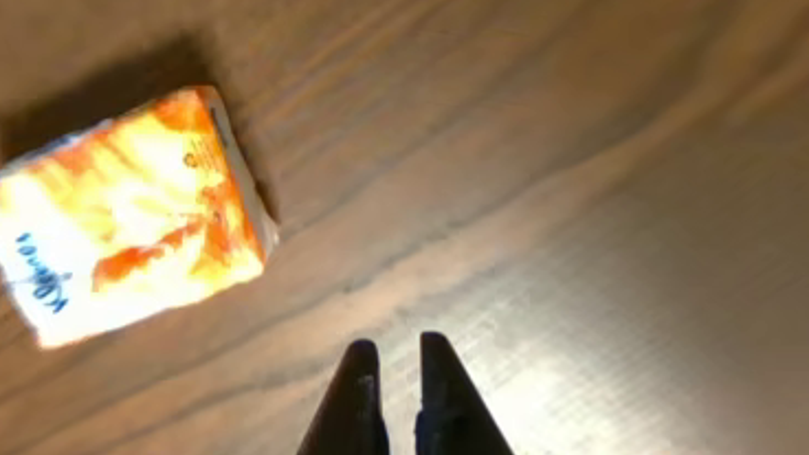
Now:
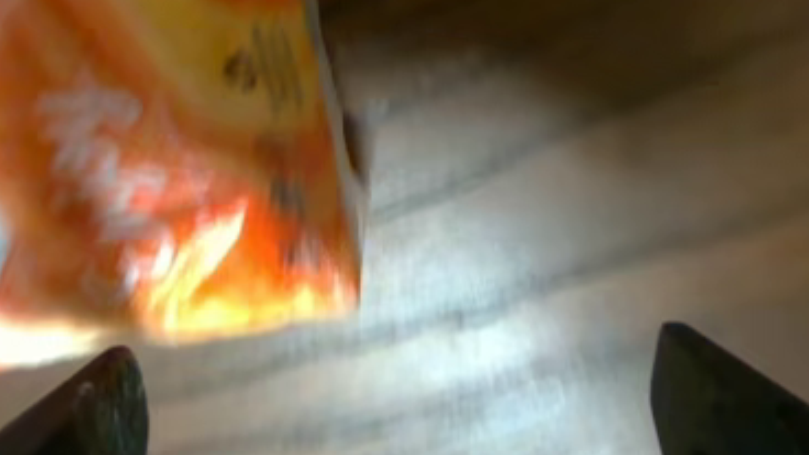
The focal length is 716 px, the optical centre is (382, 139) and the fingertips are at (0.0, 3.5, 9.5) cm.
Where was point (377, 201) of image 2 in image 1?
[287, 224]
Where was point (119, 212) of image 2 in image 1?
[144, 238]
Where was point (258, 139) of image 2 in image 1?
[202, 191]
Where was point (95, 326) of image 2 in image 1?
[140, 299]
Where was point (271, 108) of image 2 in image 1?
[205, 176]
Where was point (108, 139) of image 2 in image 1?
[135, 204]
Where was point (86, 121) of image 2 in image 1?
[125, 197]
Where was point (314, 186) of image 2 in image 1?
[236, 212]
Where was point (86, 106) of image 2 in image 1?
[124, 190]
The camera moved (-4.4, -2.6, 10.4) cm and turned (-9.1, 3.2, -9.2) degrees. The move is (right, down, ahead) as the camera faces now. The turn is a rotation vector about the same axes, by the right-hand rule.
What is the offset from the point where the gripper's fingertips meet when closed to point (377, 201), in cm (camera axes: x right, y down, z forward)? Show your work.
Match in image 1: (287, 224)
Lens distortion: small
Corrected for the turn = (287, 224) rotated by (9.1, -3.2, 9.2) degrees = (243, 91)
Shift in x = 243 − 377 = -134 px
Pixels from centre = 243 − 382 = -139 px
Depth = (focal length × move right − pixels from centre × move ahead) ÷ shift = (716 × (-4.4) − (-139) × 10.4) ÷ (-134) = (-3150.4 − (-1445.6)) ÷ (-134) = -1704.8 ÷ (-134) = 12.7 cm
Right of the camera = (x − centre x) × depth ÷ focal length = (377 − 382) × 12.7 ÷ 716 = -0.1 cm
Down from the camera = (y − centre y) × depth ÷ focal length = (201 − 139) × 12.7 ÷ 716 = 1.1 cm
From the fingertips = (right, down, depth) − fingertips = (-0.1, 1.1, 12.7) − (0.0, 3.5, 9.5) = (-0.1, -2.4, 3.2) cm
Between the fingers? no
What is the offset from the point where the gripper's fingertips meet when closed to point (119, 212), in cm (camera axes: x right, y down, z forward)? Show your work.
Match in image 1: (144, 238)
Lens distortion: small
Corrected for the turn = (144, 238) rotated by (9.1, -3.2, 9.2) degrees = (96, 82)
Shift in y = 82 − 212 = -130 px
Pixels from centre = 82 − 139 = -57 px
Depth = (focal length × move down − pixels from centre × move ahead) ÷ shift = (716 × (-2.6) − (-57) × 10.4) ÷ (-130) = (-1861.6 − (-592.8)) ÷ (-130) = -1268.8 ÷ (-130) = 9.8 cm
Right of the camera = (x − centre x) × depth ÷ focal length = (119 − 382) × 9.8 ÷ 716 = -3.6 cm
Down from the camera = (y − centre y) × depth ÷ focal length = (212 − 139) × 9.8 ÷ 716 = 1.0 cm
From the fingertips = (right, down, depth) − fingertips = (-3.6, 1.0, 9.8) − (0.0, 3.5, 9.5) = (-3.6, -2.5, 0.3) cm
Between the fingers? no
